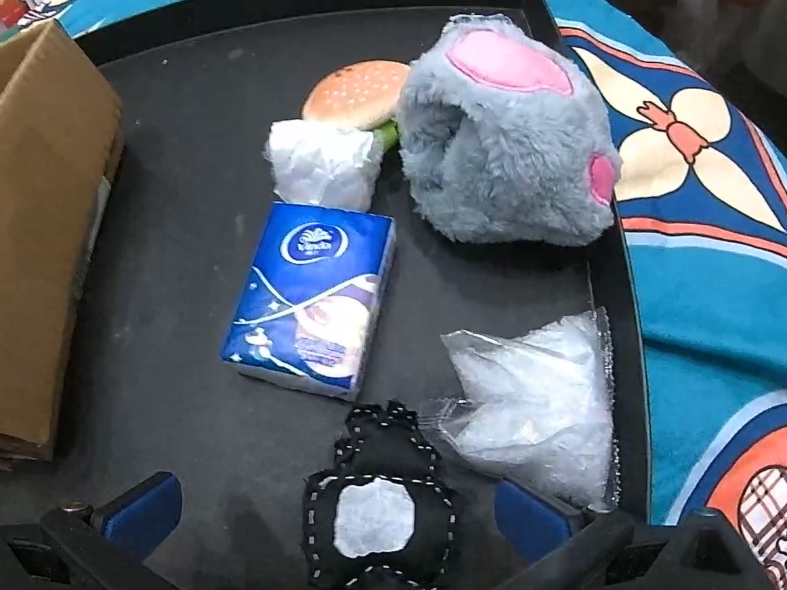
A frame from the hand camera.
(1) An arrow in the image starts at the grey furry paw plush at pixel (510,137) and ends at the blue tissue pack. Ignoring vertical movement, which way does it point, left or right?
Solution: left
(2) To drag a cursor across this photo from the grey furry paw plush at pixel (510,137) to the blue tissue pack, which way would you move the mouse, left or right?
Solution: left
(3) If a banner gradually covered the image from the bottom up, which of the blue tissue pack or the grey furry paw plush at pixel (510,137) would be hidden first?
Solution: the blue tissue pack
